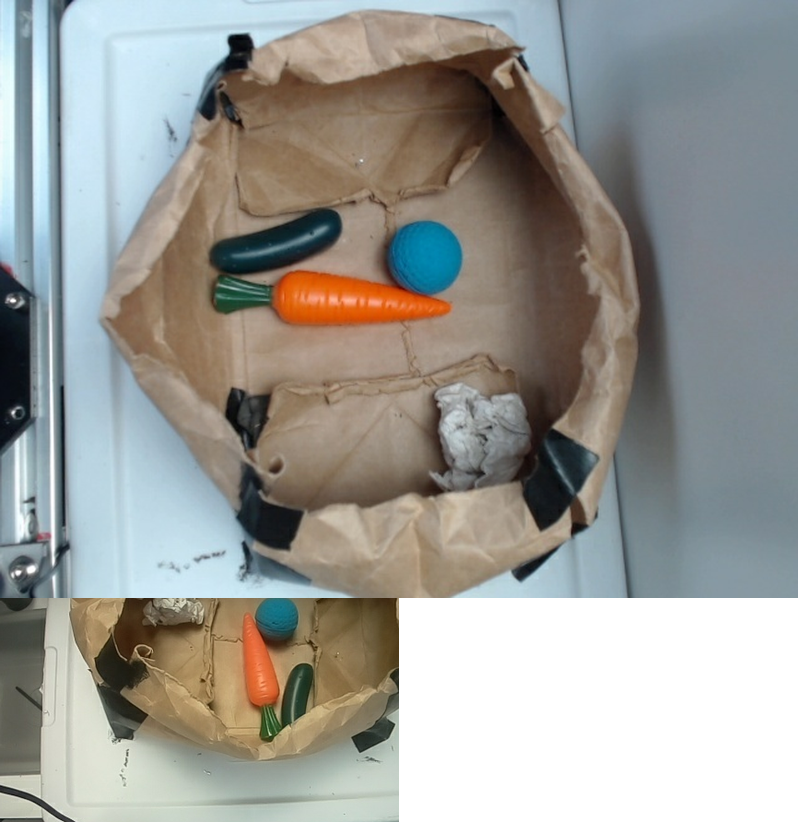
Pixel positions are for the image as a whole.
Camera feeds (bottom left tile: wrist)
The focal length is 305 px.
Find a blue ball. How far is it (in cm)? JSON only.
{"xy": [277, 617], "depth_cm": 27.4}
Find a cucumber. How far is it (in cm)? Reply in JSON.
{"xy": [297, 695], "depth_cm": 28.2}
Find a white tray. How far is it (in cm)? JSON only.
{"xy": [253, 790], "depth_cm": 29.2}
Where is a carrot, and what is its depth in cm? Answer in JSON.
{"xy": [259, 661], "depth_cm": 28.5}
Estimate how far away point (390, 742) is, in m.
0.29
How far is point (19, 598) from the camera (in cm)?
31.6
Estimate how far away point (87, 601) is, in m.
0.20
